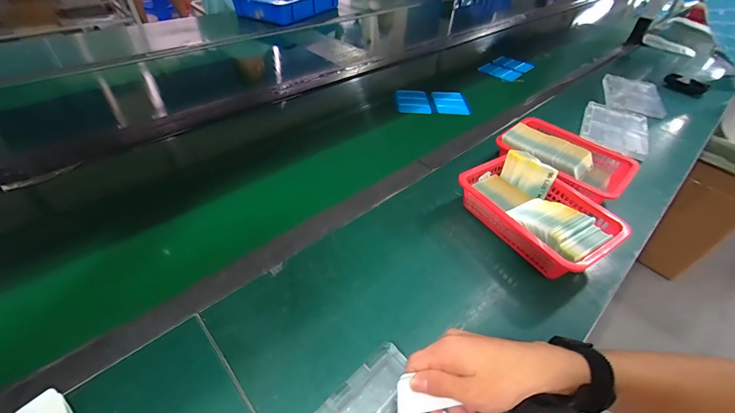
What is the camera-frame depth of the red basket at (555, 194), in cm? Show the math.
Edges: (463, 172), (600, 260)
Actual size across the line of sight ≈ 26.5 cm
Size in pixels = √((600 - 463)² + (260 - 172)²) = 163 px
Focal length ≈ 320 px
Distance = focal length × actual size / size in pixels = 320 × 26.5 / 163 = 52.0 cm
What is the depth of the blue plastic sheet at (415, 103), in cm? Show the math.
Edges: (394, 101), (429, 102)
Actual size across the line of sight ≈ 9.6 cm
Size in pixels = √((429 - 394)² + (102 - 101)²) = 35 px
Distance = focal length × actual size / size in pixels = 320 × 9.6 / 35 = 87.8 cm
